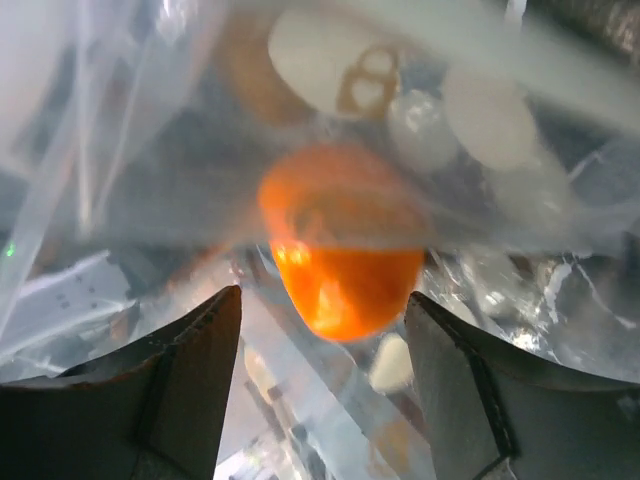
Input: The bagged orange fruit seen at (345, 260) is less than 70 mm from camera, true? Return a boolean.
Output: false
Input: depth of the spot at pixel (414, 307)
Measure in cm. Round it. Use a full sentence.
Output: The range from the camera to the spot at pixel (414, 307) is 13 cm.
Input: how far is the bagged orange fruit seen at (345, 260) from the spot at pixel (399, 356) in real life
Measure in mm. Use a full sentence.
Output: Measured point to point, the spot at pixel (399, 356) and the bagged orange fruit seen at (345, 260) are 135 mm apart.
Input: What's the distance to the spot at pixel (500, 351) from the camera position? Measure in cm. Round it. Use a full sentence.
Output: The spot at pixel (500, 351) lies at roughly 9 cm from the camera.
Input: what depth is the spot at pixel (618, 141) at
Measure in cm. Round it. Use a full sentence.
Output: From the lens, the spot at pixel (618, 141) is about 9 cm away.
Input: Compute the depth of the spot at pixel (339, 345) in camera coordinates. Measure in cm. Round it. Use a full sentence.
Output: In this image, the depth of the spot at pixel (339, 345) is roughly 35 cm.
